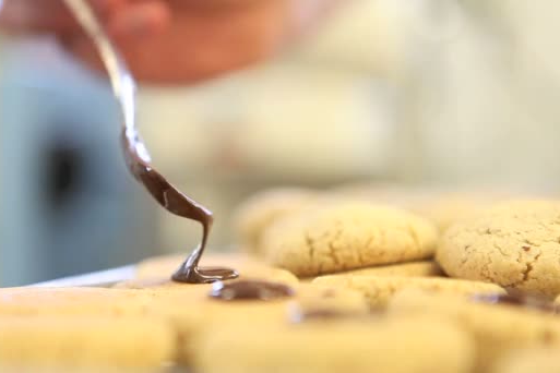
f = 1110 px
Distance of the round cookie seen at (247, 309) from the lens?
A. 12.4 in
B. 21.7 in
A

